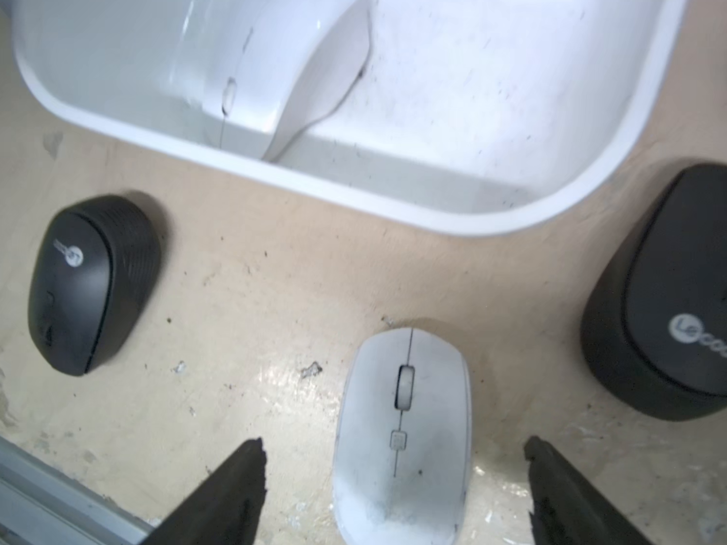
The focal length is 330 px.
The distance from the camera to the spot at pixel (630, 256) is 0.120 m.
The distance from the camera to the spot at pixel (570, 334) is 0.145 m.
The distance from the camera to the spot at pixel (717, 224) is 0.111 m.
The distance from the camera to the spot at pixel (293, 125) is 0.177 m.
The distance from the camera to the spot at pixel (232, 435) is 0.190 m.
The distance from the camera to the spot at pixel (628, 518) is 0.132 m.
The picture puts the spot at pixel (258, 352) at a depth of 0.190 m.
